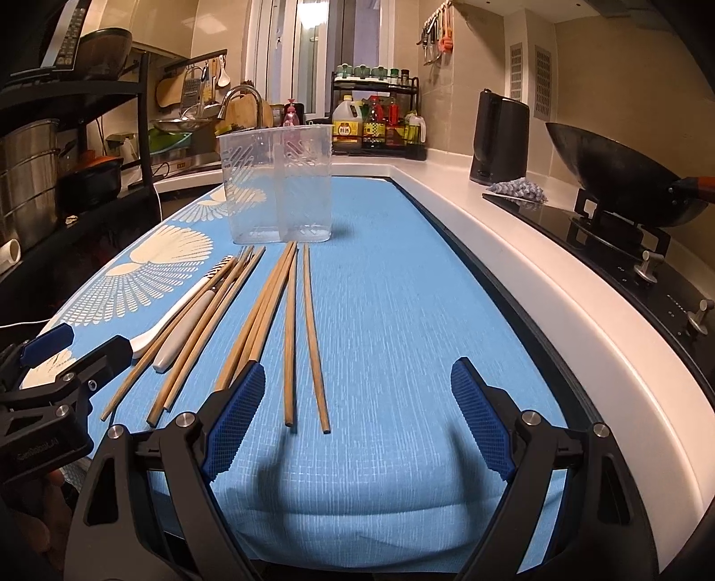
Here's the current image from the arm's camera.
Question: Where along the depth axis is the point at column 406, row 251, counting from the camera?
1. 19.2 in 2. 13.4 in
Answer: 2. 13.4 in

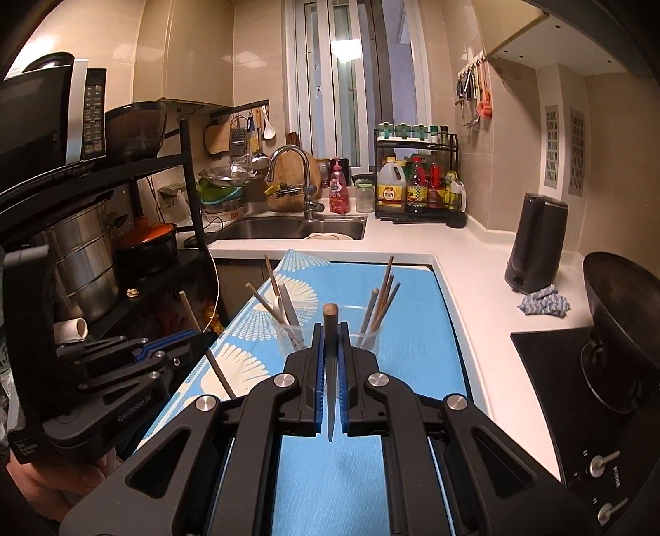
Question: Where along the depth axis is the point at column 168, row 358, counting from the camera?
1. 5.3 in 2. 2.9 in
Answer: 1. 5.3 in

